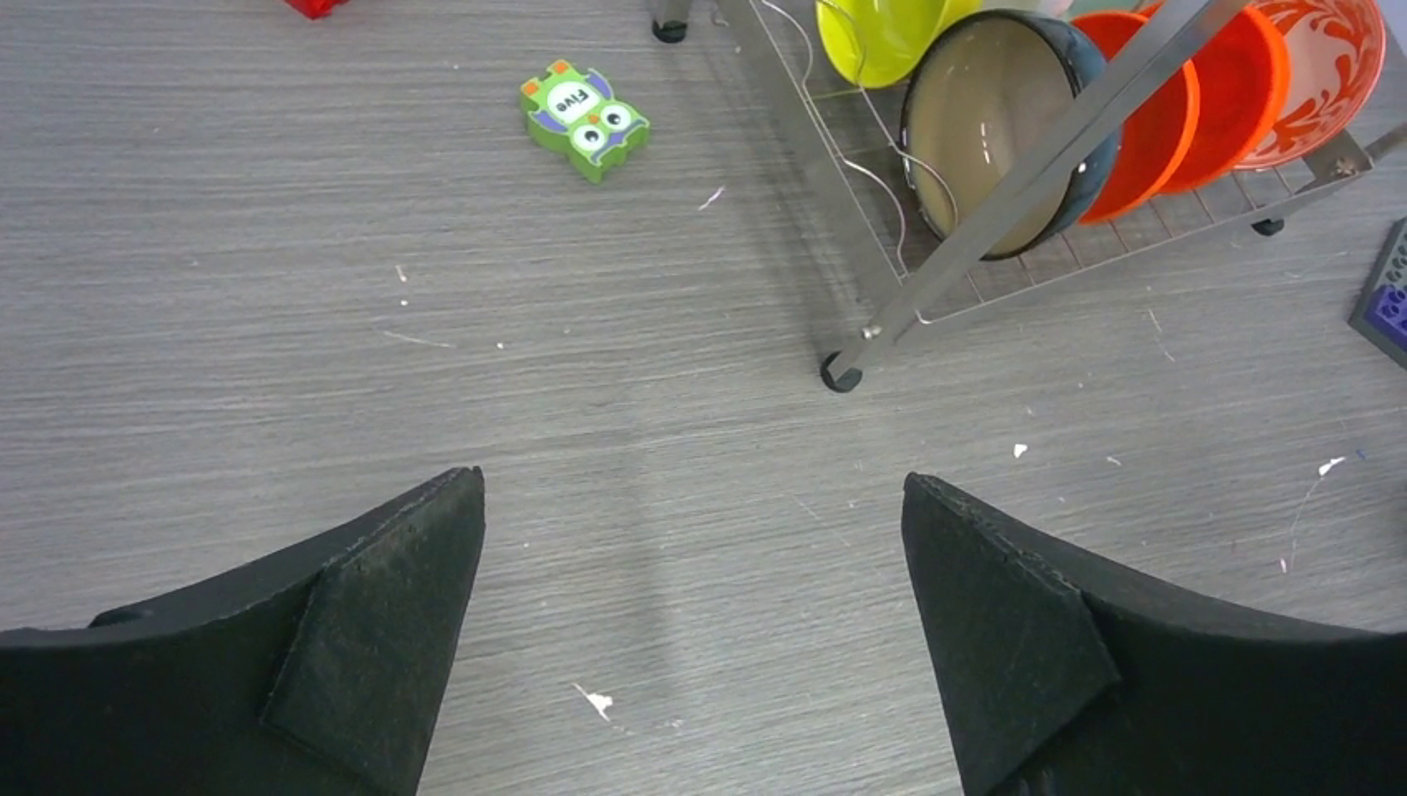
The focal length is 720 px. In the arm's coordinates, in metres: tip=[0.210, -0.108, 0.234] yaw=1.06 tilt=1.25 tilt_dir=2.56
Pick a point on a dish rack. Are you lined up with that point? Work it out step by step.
Dish rack: at (934, 289)
Spot straight below the gripper: (603, 598)
Gap right in the image ~ 0.130 m
Gap up in the image ~ 0.124 m
Image right, in the arm's axes = (cos(yaw), sin(yaw)) = (cos(1.06), sin(1.06)) = (0.489, 0.872)
Image up, in the arm's axes = (-sin(yaw), cos(yaw)) = (-0.872, 0.489)
Move = gap right * image right + gap up * image up = 0.130 * (0.489, 0.872) + 0.124 * (-0.872, 0.489) = (-0.045, 0.174) m
New position = tip + move = (0.210, -0.108) + (-0.045, 0.174) = (0.165, 0.066) m
Distance to move = sqrt((-0.045)**2 + 0.174**2) = 0.180 m
Lined up (within 0.02 m)? 0.180 >= 0.02, so no
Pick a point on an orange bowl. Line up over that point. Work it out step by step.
Orange bowl: at (1160, 128)
Spot straight below the gripper: (603, 598)
Gap right in the image ~ 0.267 m
Gap up in the image ~ 0.231 m
Image right, in the arm's axes = (cos(yaw), sin(yaw)) = (cos(1.06), sin(1.06)) = (0.489, 0.872)
Image up, in the arm's axes = (-sin(yaw), cos(yaw)) = (-0.872, 0.489)
Move = gap right * image right + gap up * image up = 0.267 * (0.489, 0.872) + 0.231 * (-0.872, 0.489) = (-0.071, 0.346) m
New position = tip + move = (0.210, -0.108) + (-0.071, 0.346) = (0.139, 0.238) m
Distance to move = sqrt((-0.071)**2 + 0.346**2) = 0.353 m
Lined up before moving (within 0.02 m)? 0.353 >= 0.02, so no
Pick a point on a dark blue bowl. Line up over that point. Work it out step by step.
Dark blue bowl: at (1009, 67)
Spot straight below the gripper: (603, 598)
Gap right in the image ~ 0.173 m
Gap up in the image ~ 0.242 m
Image right, in the arm's axes = (cos(yaw), sin(yaw)) = (cos(1.06), sin(1.06)) = (0.489, 0.872)
Image up, in the arm's axes = (-sin(yaw), cos(yaw)) = (-0.872, 0.489)
Move = gap right * image right + gap up * image up = 0.173 * (0.489, 0.872) + 0.242 * (-0.872, 0.489) = (-0.126, 0.269) m
New position = tip + move = (0.210, -0.108) + (-0.126, 0.269) = (0.084, 0.161) m
Distance to move = sqrt((-0.126)**2 + 0.269**2) = 0.297 m
Lined up before moving (within 0.02 m)? 0.297 >= 0.02, so no
